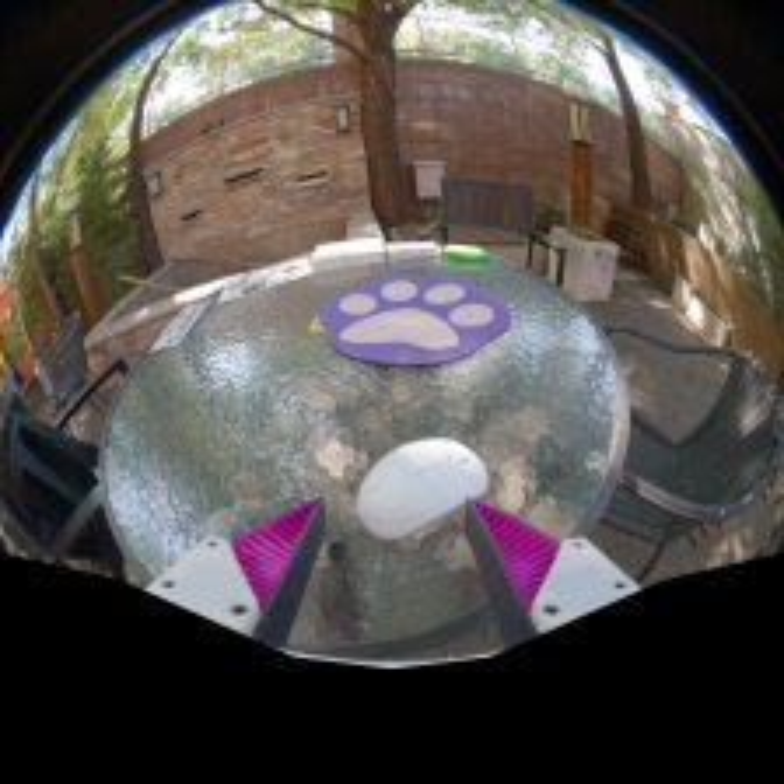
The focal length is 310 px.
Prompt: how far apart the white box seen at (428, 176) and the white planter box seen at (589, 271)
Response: 194 cm

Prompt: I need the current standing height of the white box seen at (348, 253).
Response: 3 cm

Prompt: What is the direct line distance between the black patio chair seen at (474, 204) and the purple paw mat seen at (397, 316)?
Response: 127 cm

